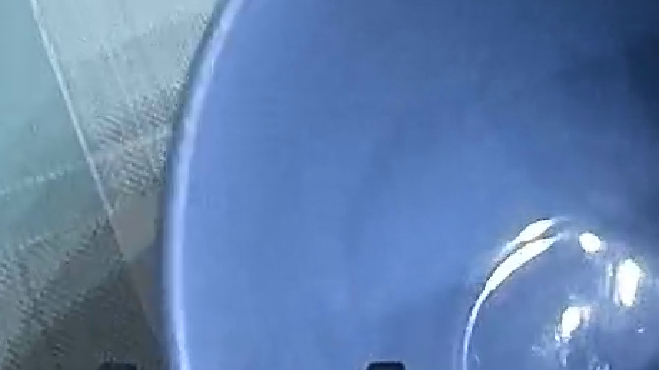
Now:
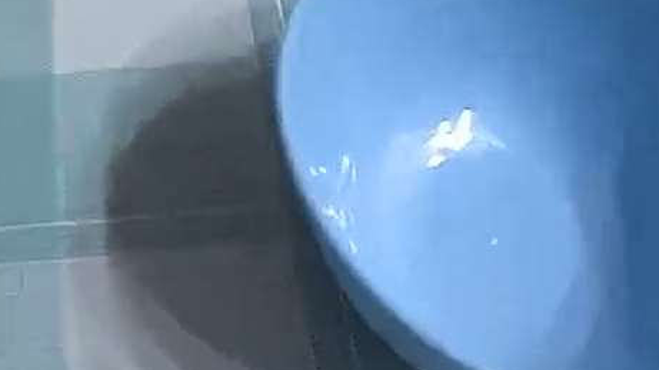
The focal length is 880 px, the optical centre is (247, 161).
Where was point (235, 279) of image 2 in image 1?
out of view
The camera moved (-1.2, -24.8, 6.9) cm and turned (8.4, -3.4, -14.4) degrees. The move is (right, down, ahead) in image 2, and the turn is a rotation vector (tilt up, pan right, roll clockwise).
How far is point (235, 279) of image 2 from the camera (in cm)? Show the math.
Same point in image 1: out of view, so can't triangulate
Depth ≈ 27.8 cm
